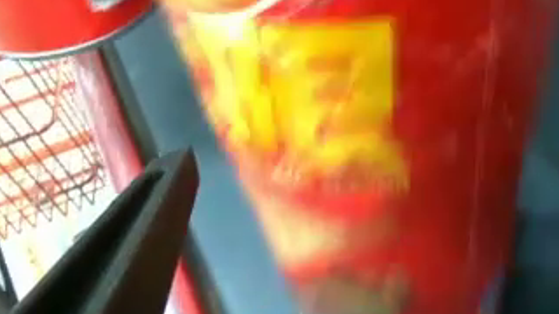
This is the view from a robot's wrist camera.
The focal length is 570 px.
how far is the spot at column 231, row 260 from the spot at column 152, row 82 in real life
Measure in inches. Round it. Estimated: 4 in.
how far is the spot at column 227, row 306 from the spot at column 103, row 300 in real life
Measure in inches. Round it. Estimated: 5 in.
how far is the spot at column 51, row 297 from the spot at column 212, row 234 in real life
Measure in inches. Round it. Estimated: 6 in.
